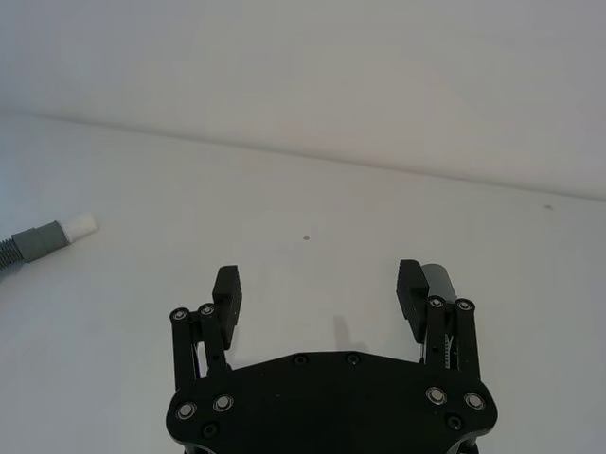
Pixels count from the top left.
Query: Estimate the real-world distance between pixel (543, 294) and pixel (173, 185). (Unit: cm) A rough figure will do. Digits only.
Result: 38
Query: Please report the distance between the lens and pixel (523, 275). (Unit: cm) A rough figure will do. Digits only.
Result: 31
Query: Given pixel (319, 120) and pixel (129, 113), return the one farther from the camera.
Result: pixel (129, 113)
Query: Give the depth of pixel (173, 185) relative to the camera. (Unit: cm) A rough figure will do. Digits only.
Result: 42
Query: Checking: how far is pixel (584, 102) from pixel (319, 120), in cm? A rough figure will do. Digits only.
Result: 26
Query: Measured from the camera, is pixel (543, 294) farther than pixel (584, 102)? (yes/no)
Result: no
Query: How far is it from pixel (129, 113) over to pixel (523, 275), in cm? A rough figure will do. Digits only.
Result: 53
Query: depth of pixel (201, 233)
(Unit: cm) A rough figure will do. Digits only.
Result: 36
